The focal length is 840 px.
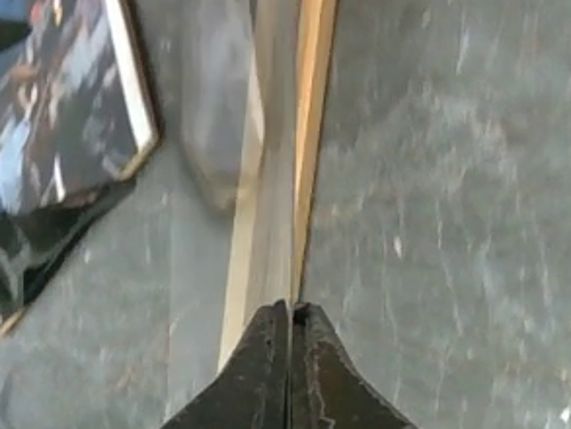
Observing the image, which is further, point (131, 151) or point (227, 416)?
point (131, 151)

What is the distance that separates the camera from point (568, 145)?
0.744ft

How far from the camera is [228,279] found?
14.58 inches

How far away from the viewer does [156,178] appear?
42.5cm

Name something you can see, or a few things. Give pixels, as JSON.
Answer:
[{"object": "clear pane", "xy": [228, 129]}]

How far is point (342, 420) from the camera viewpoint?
0.298ft

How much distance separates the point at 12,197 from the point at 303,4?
35.4 centimetres

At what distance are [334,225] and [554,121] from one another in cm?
10.2

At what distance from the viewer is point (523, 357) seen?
0.241 meters

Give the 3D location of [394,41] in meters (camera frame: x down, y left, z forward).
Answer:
(-0.058, -0.037, 0.283)

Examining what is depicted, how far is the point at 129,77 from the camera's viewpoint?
43.9 cm

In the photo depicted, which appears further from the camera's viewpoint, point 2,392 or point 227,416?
point 2,392

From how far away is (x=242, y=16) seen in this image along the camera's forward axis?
0.359m

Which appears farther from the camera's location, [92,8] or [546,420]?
[92,8]

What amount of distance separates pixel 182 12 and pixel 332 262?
0.523 feet

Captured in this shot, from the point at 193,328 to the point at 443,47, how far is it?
0.194m

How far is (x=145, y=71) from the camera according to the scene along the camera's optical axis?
0.434 m

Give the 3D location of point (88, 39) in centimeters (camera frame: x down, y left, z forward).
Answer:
(-9.9, 11.2, 48.3)
